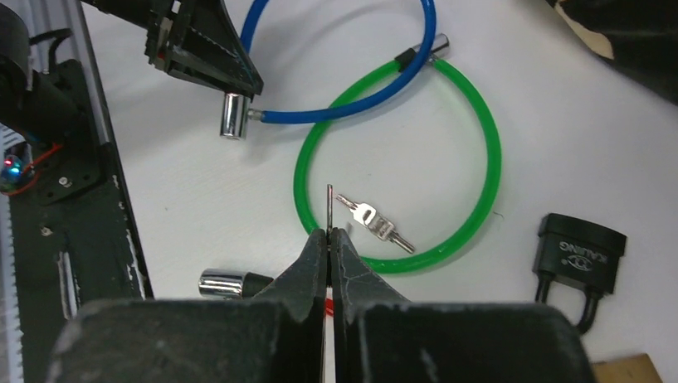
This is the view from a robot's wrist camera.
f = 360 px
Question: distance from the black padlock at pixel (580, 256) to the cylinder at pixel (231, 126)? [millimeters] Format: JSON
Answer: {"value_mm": 311}

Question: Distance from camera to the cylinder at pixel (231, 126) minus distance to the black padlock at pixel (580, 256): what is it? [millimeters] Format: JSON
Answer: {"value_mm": 70}

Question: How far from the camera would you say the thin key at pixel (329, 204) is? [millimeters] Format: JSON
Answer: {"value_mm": 331}

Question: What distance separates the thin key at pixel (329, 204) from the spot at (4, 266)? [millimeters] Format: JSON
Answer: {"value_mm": 326}

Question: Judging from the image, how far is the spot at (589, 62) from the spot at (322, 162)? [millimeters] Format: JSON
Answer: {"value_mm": 290}

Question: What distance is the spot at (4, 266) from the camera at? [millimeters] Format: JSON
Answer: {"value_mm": 346}

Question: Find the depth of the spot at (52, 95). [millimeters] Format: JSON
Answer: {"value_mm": 365}

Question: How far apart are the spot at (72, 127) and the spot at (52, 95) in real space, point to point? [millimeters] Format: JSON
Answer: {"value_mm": 38}

